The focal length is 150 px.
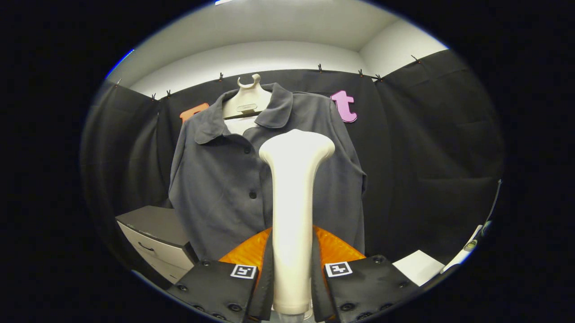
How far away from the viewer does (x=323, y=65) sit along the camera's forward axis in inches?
43.15

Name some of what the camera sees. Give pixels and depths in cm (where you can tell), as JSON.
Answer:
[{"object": "cream hanger", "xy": [247, 100]}, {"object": "dark grey button-up shirt", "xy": [215, 179], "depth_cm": 26.9}, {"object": "cream garment steamer", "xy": [293, 197], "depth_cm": 12.1}]

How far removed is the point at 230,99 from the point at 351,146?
1.042 ft

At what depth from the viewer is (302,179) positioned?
13.0 cm

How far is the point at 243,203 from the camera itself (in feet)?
0.856

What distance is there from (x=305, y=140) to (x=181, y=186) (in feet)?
0.994

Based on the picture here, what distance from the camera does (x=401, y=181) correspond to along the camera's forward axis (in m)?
0.831

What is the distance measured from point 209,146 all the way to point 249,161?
10.5cm

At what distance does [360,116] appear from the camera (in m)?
0.959

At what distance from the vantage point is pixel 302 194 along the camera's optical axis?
0.124m

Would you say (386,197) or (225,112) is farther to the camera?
(386,197)

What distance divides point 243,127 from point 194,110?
97.3 cm

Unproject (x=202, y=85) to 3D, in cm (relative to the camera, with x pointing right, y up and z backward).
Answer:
(-76.5, 76.1, -87.6)

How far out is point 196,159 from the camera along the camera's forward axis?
0.271 m

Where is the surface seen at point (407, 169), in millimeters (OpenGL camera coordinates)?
(838, -58, -790)

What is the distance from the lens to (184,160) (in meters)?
0.272

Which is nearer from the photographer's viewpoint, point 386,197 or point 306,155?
point 306,155

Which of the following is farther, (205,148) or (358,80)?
(358,80)
